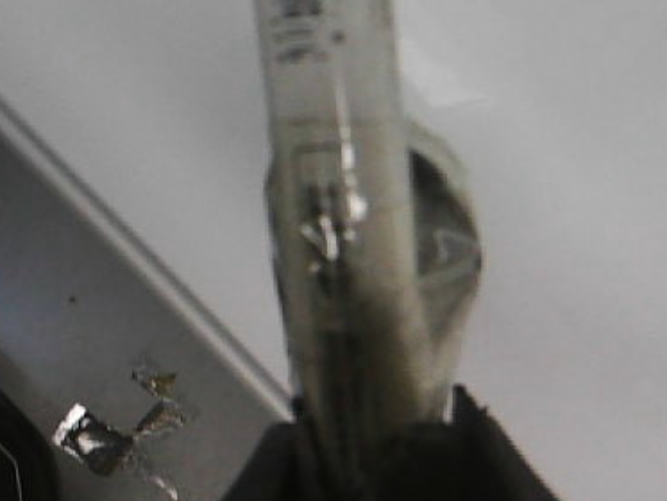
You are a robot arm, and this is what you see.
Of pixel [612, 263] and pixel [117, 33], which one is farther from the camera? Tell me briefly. Of pixel [117, 33] and pixel [612, 263], the camera is farther from pixel [117, 33].
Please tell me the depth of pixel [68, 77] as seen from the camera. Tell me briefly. From the lens, pixel [68, 77] is about 30.0 centimetres away.
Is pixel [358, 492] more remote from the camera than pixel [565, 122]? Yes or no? no
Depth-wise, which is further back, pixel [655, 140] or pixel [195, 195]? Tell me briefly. Comparing how far pixel [655, 140] and pixel [195, 195] are from the camera, the farther is pixel [195, 195].
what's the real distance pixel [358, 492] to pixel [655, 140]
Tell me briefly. The real-world distance between pixel [358, 492] and pixel [655, 140] is approximately 15.5 centimetres.
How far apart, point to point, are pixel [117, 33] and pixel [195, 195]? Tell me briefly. The Euclidean distance from pixel [117, 33] to pixel [195, 195] measures 5.6 centimetres.
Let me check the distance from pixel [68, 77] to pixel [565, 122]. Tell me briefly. The distance separating pixel [68, 77] and pixel [565, 122] is roughly 16.8 centimetres.
